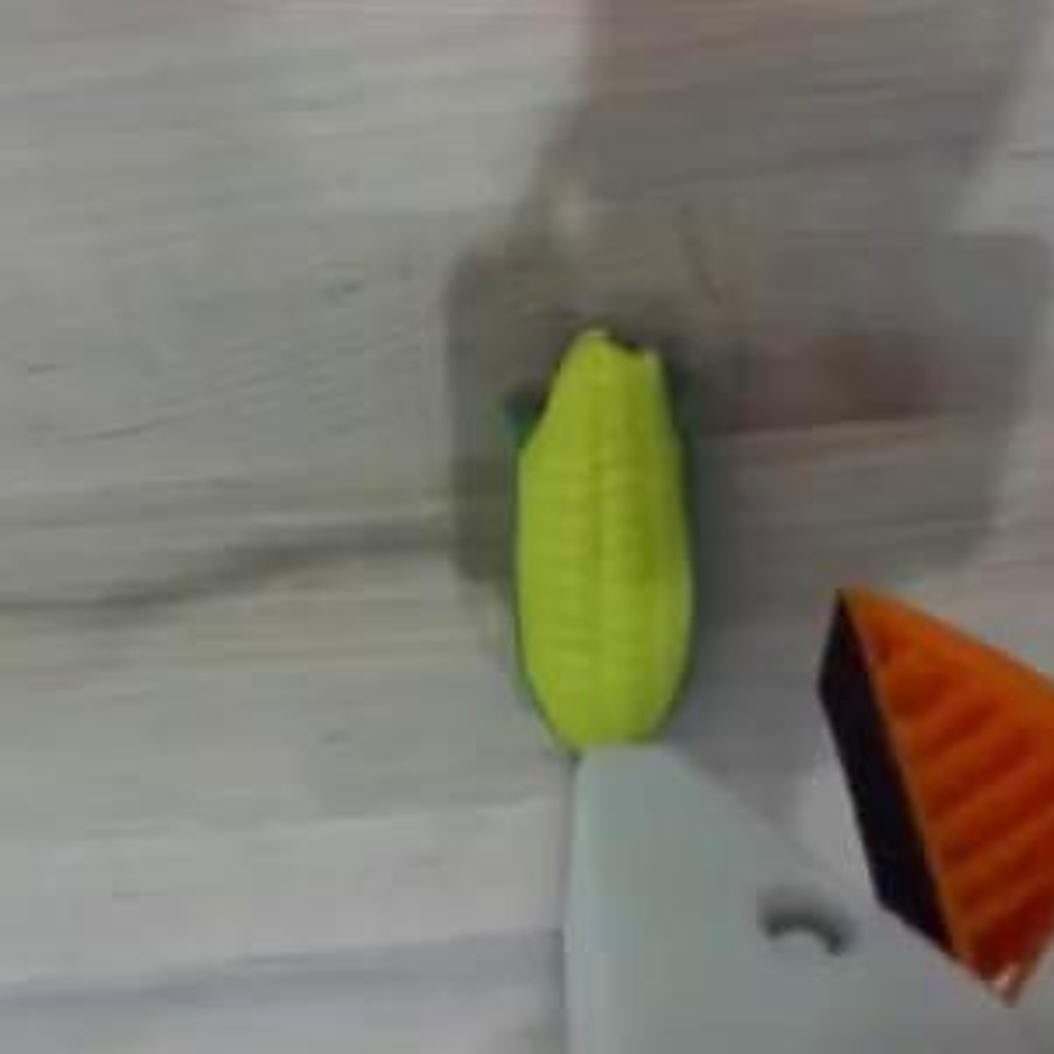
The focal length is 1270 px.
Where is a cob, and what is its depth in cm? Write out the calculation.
Pixel: (604, 544)
Edges: (516, 541), (691, 541)
Size in the image = 691 - 516 = 175 px
Actual size ~ 3.1 cm
Distance = focal length * actual size / size in the image = 1270 * 3.1 / 175 = 22.5 cm
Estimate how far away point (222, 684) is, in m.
0.263
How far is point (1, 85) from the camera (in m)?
0.200
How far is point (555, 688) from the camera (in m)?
0.235
